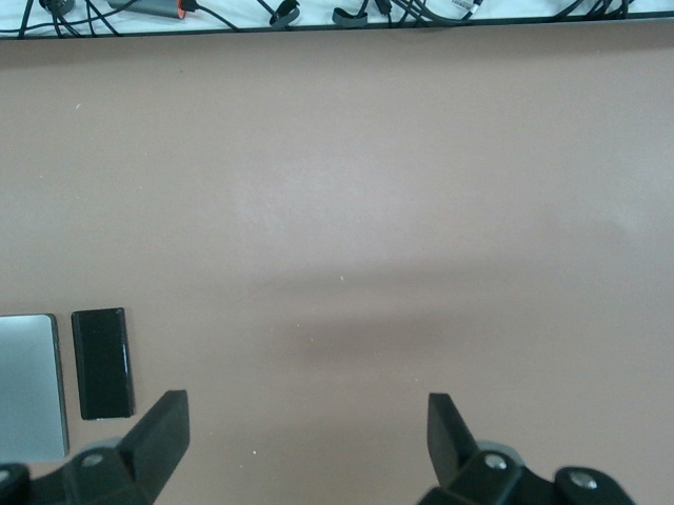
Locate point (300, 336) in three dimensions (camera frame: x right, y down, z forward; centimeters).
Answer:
(-5.5, 11.6, 57.5)

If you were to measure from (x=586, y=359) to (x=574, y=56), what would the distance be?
0.425m

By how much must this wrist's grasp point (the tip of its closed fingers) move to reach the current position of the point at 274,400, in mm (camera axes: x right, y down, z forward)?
(-82, 149, 417)

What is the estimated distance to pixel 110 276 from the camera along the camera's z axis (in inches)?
22.41

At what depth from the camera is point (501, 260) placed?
0.571m

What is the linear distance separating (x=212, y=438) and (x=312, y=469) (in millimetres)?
151

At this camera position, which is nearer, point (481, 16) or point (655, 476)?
point (481, 16)

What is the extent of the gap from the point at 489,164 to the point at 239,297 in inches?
15.49

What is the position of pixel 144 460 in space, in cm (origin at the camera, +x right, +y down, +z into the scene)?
(-5.6, 6.0, 11.7)

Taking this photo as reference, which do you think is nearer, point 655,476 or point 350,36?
point 350,36

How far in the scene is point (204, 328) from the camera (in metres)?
0.574

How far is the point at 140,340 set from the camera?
1.885 ft

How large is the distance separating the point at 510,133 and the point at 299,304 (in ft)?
1.237

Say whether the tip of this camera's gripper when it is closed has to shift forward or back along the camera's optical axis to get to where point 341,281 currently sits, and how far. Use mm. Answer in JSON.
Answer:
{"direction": "forward", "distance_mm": 408}

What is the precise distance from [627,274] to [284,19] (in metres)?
0.589

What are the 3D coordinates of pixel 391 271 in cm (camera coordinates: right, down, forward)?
(7.2, 2.5, 57.1)

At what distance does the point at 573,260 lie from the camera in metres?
0.571

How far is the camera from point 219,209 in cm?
56.5

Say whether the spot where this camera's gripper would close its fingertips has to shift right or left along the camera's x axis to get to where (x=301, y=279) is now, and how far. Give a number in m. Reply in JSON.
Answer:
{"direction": "left", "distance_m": 0.042}

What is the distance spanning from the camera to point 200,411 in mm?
581

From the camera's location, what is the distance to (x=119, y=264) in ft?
1.865

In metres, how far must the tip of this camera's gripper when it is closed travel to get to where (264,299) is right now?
0.419

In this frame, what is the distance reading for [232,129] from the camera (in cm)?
55.9

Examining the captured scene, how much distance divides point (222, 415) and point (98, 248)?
29.3 centimetres
